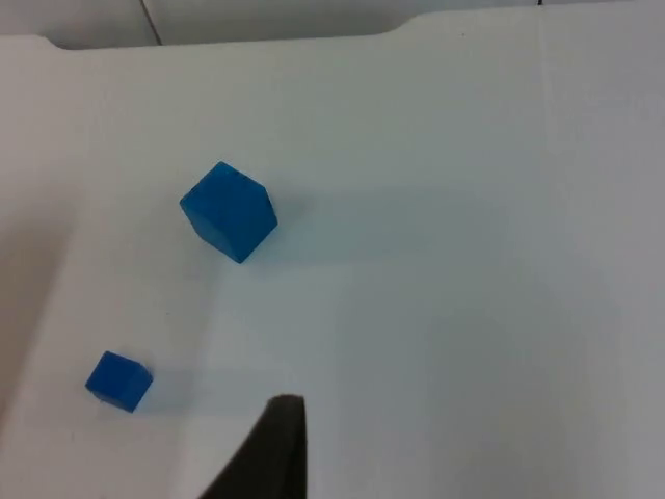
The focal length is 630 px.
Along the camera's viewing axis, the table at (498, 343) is 0.448 m out.
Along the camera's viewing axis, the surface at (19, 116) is 0.627 m out.
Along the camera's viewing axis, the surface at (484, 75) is 0.580 m out.
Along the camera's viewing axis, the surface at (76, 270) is 0.526 m out.
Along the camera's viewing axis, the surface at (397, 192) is 0.526 m out.
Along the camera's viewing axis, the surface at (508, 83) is 0.572 m out.
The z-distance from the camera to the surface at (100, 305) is 0.506 m.
